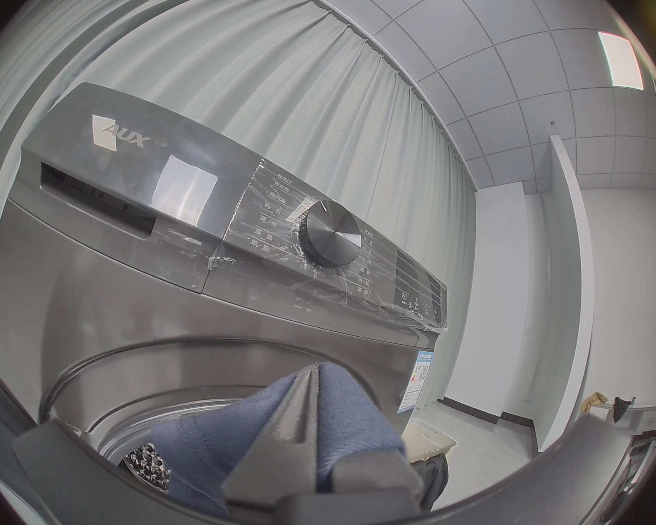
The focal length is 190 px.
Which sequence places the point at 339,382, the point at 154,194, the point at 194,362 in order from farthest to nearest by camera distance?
the point at 194,362
the point at 154,194
the point at 339,382

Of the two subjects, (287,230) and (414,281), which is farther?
(414,281)

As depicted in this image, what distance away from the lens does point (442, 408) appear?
1.663m

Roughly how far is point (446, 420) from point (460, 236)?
6.256ft

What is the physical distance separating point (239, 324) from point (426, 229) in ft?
5.054

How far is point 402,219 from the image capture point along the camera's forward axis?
1.199 meters

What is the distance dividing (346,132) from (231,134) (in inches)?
25.00

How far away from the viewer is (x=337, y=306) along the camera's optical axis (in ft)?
0.592

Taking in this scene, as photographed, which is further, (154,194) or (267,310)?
(267,310)

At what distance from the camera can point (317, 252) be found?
5.91 inches

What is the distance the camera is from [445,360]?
5.751ft

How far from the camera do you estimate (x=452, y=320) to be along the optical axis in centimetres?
176.4

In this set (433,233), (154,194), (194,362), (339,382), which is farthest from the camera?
(433,233)

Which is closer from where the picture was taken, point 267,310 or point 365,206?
point 267,310

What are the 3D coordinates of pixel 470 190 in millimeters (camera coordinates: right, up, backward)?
(2100, 1060, -2391)

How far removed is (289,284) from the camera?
6.00 inches

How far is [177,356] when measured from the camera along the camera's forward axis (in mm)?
112

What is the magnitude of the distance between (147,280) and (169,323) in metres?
0.032

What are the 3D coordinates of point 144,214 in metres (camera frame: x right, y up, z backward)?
(-0.118, 0.032, -0.092)

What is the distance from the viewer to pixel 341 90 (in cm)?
96.3

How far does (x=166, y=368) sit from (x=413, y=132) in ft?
6.465

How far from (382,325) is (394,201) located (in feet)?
3.633

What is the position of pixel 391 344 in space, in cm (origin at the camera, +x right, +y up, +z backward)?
(8.3, -10.5, -23.3)
